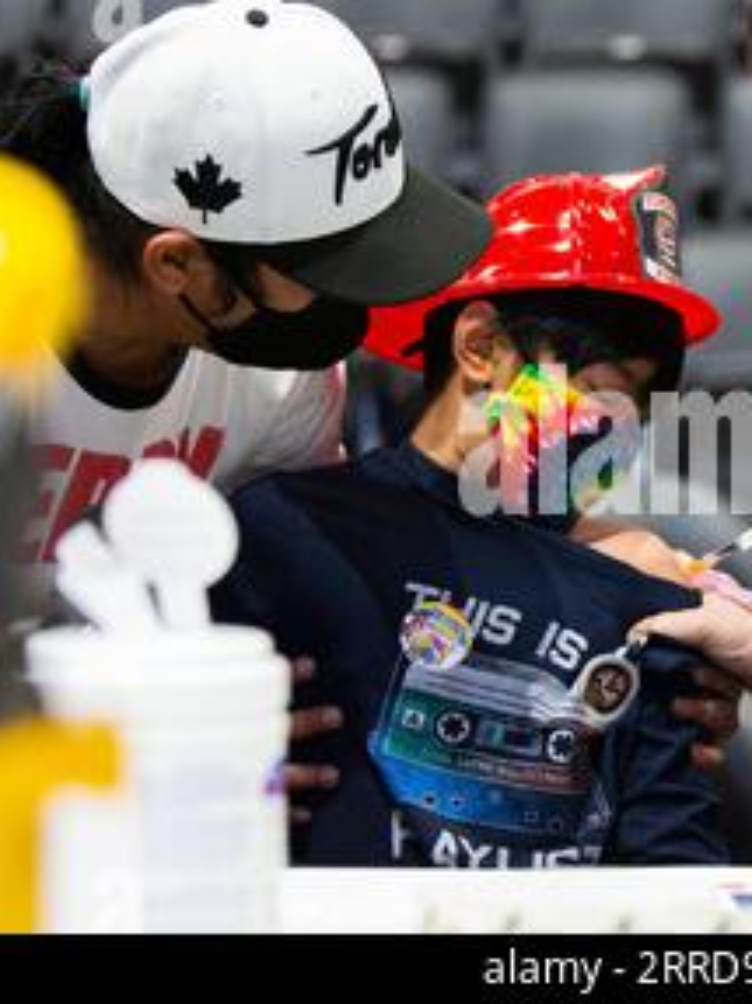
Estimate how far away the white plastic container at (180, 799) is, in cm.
115.3
